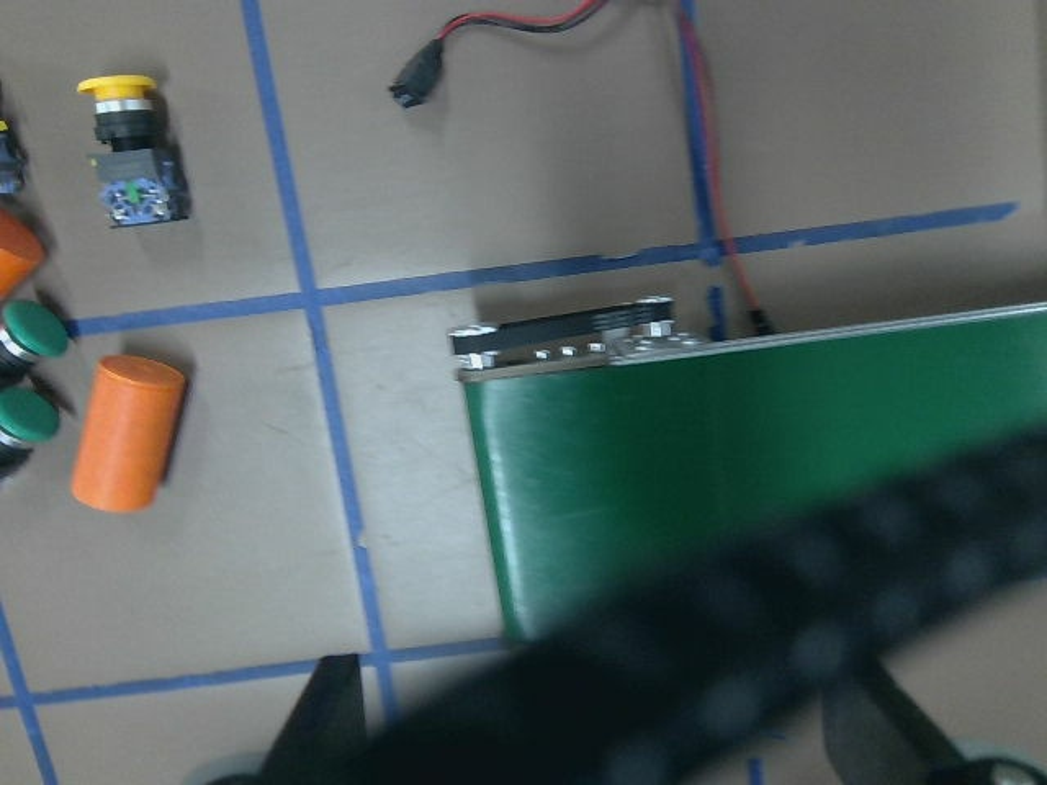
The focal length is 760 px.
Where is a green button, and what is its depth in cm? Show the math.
Location: (38, 331)
Edges: (18, 344), (50, 313)
Size in the image = sqrt((50 - 18)^2 + (344 - 313)^2) = 45 px
Physical size ≈ 2.5 cm
Depth = focal length * physical size / size in the image = 760 * 2.5 / 45 = 42.2 cm
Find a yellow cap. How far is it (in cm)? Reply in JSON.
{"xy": [128, 85], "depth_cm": 40.4}
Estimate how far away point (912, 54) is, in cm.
42.8
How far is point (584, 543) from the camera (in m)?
0.412
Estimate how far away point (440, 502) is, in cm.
47.8
